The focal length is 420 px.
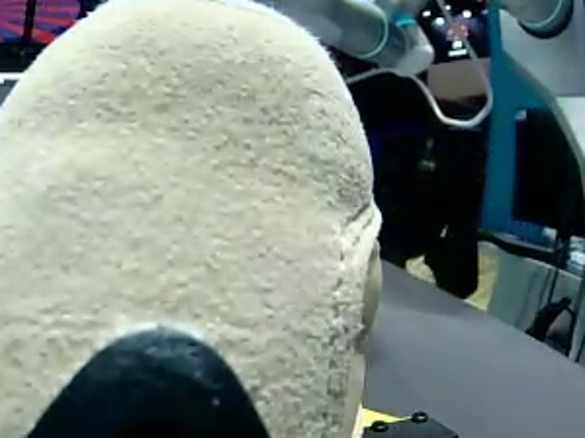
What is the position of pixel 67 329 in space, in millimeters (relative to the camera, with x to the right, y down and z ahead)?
(-26, 13, 43)

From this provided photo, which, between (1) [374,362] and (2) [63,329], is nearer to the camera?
(2) [63,329]

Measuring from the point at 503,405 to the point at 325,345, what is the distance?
0.194 m

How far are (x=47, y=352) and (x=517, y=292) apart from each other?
123.8 centimetres

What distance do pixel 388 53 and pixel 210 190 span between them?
2.366 ft

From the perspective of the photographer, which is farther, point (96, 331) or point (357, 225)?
point (357, 225)

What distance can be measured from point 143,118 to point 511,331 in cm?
35.8

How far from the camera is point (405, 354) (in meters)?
0.241

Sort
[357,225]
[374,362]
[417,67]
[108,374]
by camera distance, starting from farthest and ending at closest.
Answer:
[417,67], [374,362], [357,225], [108,374]

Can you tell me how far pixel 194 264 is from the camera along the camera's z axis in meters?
0.050

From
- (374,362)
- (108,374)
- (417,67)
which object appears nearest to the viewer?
(108,374)

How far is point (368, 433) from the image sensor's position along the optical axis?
80 millimetres

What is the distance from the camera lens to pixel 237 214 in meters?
0.053

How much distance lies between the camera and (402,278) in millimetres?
440

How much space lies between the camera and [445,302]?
37.6cm

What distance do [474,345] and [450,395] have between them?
92 millimetres

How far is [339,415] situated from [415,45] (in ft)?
2.596

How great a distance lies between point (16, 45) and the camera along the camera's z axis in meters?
4.703

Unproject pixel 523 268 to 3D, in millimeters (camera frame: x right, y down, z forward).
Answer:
(669, 119, 1038)

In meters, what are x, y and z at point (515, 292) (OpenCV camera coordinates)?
(0.663, 0.186, 1.063)

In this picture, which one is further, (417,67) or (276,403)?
(417,67)

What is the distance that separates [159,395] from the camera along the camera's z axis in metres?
0.043

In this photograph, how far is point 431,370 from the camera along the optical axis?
0.732 feet
